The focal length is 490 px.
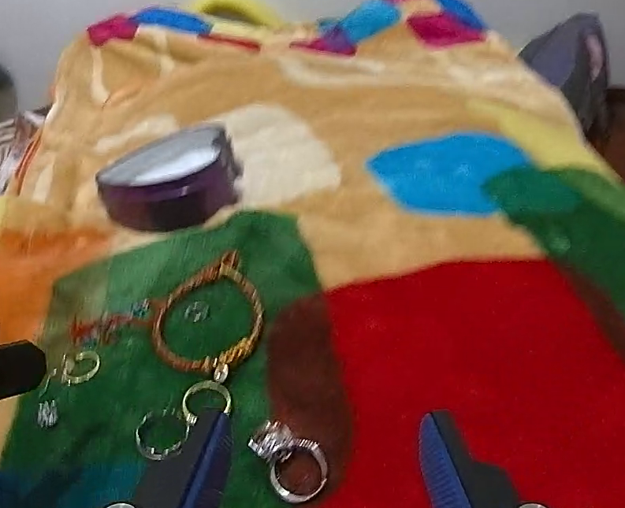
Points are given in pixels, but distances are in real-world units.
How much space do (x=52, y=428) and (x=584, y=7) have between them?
182.5 cm

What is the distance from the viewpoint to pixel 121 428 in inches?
6.83

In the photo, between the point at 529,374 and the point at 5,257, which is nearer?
the point at 529,374

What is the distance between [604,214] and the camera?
24.2cm

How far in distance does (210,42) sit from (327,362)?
0.66 meters

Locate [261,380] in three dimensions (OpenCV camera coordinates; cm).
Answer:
(-2.0, 4.9, 18.5)

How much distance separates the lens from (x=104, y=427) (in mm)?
175

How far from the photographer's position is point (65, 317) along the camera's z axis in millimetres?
237

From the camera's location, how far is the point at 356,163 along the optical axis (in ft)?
1.03

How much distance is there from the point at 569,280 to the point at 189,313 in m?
0.17

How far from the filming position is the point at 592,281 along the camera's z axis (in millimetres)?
195

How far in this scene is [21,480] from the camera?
153 mm

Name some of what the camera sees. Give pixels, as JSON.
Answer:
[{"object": "silver ring", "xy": [296, 464]}]

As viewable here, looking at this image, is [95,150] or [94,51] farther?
[94,51]

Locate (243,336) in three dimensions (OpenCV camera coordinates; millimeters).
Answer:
(-29, 35, 205)

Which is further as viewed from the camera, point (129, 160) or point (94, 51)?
point (94, 51)

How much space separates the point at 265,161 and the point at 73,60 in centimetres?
60.5

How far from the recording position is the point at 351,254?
226mm
